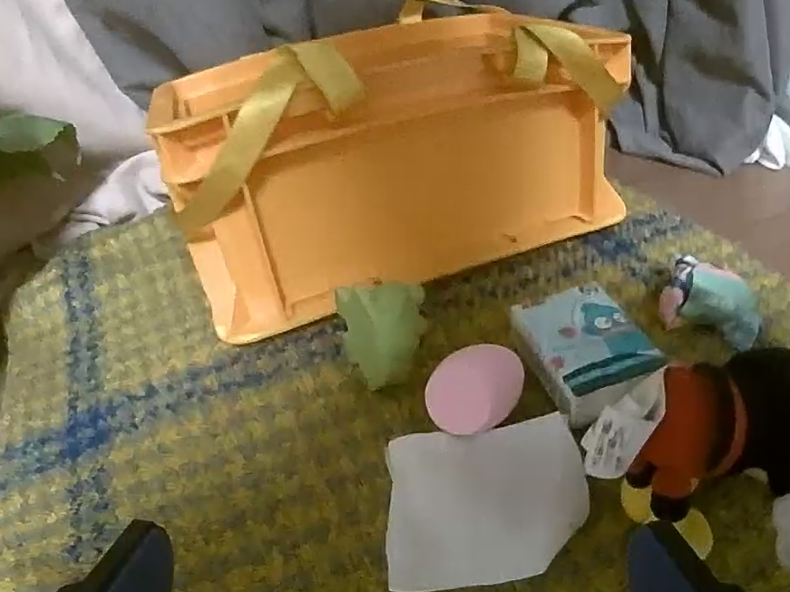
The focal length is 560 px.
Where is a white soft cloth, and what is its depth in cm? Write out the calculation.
Location: (484, 509)
Opposite edges: (388, 519), (587, 488)
Span in the image = sqrt((587 - 388)^2 + (519 - 488)^2) = 201 px
Real span ≈ 7.9 cm
Distance from the camera = focal length * real span / span in the image = 560 * 7.9 / 201 = 22.0 cm
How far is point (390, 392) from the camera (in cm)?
27.8
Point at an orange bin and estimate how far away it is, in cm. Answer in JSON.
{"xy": [453, 165], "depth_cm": 30.4}
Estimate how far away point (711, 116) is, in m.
0.43
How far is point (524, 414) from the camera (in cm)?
25.0
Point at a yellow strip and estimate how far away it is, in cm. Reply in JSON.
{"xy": [313, 63], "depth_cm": 23.3}
